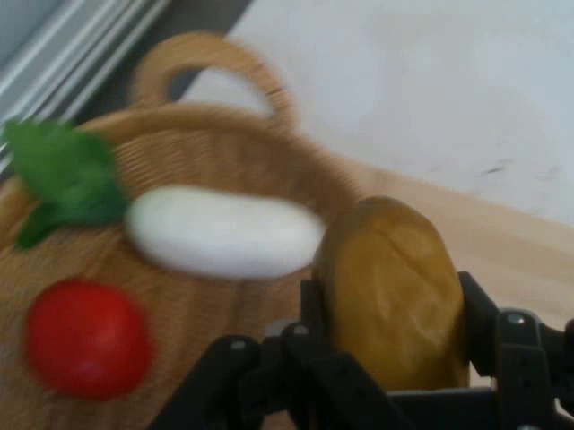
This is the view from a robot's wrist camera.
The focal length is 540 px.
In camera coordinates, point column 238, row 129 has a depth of forty centimetres.
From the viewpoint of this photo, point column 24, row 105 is forty-four centimetres away.
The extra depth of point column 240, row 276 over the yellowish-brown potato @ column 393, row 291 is twenty-one centimetres.
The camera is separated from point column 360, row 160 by forty-two centimetres.
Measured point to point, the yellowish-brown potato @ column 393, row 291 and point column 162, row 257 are twenty-four centimetres apart.
